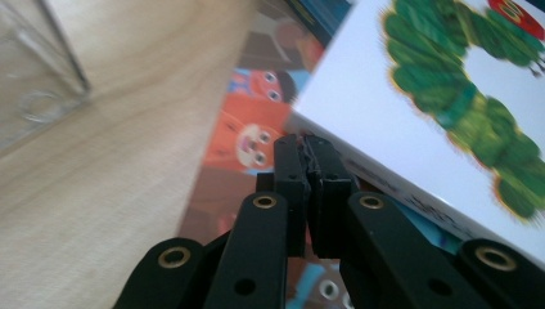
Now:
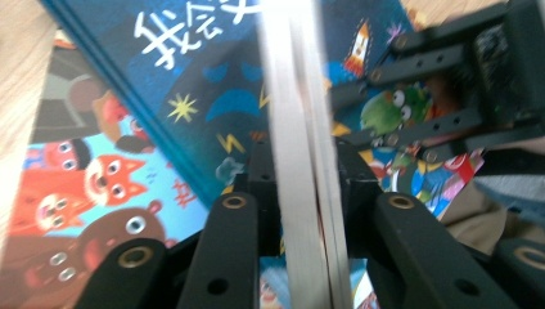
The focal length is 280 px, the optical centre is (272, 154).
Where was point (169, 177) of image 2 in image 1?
hidden
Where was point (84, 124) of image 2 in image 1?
[288, 59]
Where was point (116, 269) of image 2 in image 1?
on the gripper
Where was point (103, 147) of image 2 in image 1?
[306, 84]
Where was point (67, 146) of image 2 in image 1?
[273, 76]
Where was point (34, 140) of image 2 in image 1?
[240, 65]
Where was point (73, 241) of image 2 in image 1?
hidden
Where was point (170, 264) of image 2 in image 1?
on the gripper
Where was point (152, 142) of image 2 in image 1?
hidden
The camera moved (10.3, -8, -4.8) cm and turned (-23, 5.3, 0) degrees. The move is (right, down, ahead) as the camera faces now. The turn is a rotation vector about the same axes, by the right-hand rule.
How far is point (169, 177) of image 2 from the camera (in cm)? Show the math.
In image 1: hidden, so can't triangulate
Estimated depth ≈ 17.2 cm
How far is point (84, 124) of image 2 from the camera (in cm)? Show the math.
In image 1: (288, 59)
Lens distortion: small
Without the rotation = (288, 59) rotated by (23, -5.3, 0) degrees = (262, -96)
Shift in y = -96 - 124 = -220 px
Pixels from centre = -96 - 154 = -250 px
Depth = (focal length * move down - pixels from centre * move ahead) / shift = (280 * (-8) - (-250) * (-4.8)) / (-220) = (-2240 - 1200) / (-220) = -3440 / (-220) = 15.6 cm
